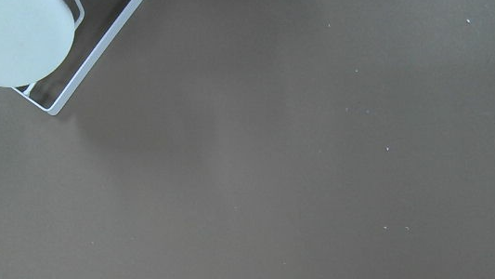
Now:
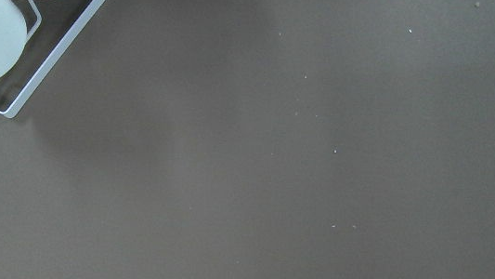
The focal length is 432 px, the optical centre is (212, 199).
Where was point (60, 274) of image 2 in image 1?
[104, 273]
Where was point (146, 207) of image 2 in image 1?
[190, 206]
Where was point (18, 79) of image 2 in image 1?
[61, 75]
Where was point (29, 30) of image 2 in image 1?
[75, 26]
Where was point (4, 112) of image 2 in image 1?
[47, 109]
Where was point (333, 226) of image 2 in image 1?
[385, 227]
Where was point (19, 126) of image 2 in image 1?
[63, 124]
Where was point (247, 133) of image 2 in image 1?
[294, 130]
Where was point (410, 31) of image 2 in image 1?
[468, 21]
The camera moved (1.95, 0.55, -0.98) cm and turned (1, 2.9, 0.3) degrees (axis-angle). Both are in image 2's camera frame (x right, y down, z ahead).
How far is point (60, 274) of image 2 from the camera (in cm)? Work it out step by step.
In image 1: (104, 273)
Lens distortion: small
With the camera's turn undone = (104, 273) rotated by (-1, -2.9, -0.3) degrees = (80, 283)
Disparity in x = 80 - 60 = 20 px
Pixels from centre = 80 - 212 = -132 px
Depth = (focal length * move right - pixels from centre * move ahead) / disparity = (432 * 1.95 - (-132) * (-0.98)) / 20 = (842.4 - 129.36) / 20 = 713.04 / 20 = 35.7 cm
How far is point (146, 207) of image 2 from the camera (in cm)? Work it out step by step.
In image 1: (190, 206)
Lens distortion: small
With the camera's turn undone = (190, 206) rotated by (-1, -2.9, -0.3) degrees = (168, 214)
Disparity in x = 168 - 146 = 22 px
Pixels from centre = 168 - 212 = -44 px
Depth = (focal length * move right - pixels from centre * move ahead) / disparity = (432 * 1.95 - (-44) * (-0.98)) / 22 = (842.4 - 43.12) / 22 = 799.28 / 22 = 36.3 cm
